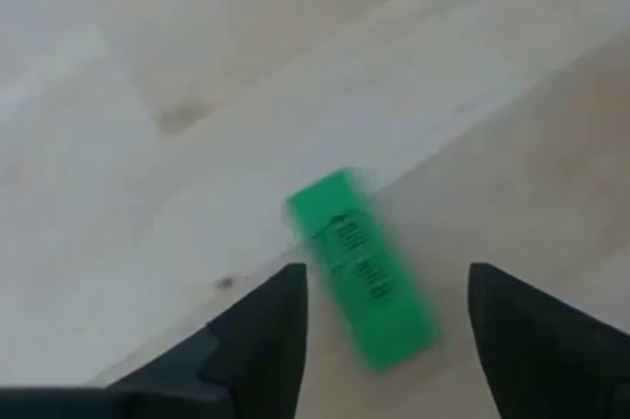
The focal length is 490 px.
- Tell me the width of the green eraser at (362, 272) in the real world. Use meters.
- 0.019 m.
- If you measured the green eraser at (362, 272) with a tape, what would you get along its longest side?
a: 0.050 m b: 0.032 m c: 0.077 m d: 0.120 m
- a: 0.050 m
